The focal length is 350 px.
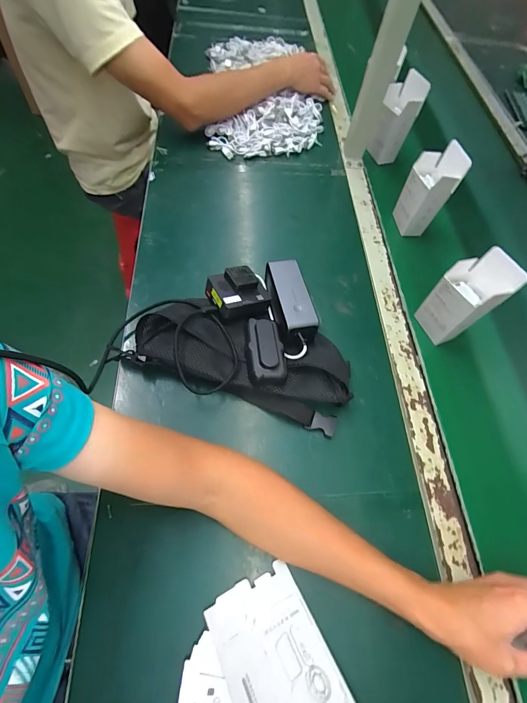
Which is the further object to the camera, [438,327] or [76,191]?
[76,191]

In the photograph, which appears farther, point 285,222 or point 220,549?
point 285,222

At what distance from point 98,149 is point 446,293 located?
0.805 m

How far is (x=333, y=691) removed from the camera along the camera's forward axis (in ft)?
1.041

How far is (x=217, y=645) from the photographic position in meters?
0.348

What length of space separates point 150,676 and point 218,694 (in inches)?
2.70

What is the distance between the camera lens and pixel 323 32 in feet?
2.953

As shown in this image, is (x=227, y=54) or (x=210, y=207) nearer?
(x=210, y=207)

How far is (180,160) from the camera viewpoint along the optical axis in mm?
681

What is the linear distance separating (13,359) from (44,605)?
0.225m

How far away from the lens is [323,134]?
29.55 inches

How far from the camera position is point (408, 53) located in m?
0.622

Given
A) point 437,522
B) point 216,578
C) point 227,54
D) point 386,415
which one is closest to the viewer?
point 216,578

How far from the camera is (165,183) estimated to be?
2.181 ft

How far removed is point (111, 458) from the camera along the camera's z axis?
30.0 centimetres

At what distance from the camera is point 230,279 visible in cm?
50.1

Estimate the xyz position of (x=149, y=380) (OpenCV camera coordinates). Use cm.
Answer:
(-16.2, 4.2, 49.1)

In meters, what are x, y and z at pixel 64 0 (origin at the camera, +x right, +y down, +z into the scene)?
(-0.304, -0.535, 0.527)

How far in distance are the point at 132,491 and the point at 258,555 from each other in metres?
0.175

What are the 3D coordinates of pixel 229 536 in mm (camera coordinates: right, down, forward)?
(-40, 218, 407)

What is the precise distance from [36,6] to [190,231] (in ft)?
1.355

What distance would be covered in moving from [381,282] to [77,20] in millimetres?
644

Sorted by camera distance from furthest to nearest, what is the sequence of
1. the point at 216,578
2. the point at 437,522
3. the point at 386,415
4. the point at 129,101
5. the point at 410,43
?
the point at 129,101 → the point at 410,43 → the point at 386,415 → the point at 437,522 → the point at 216,578
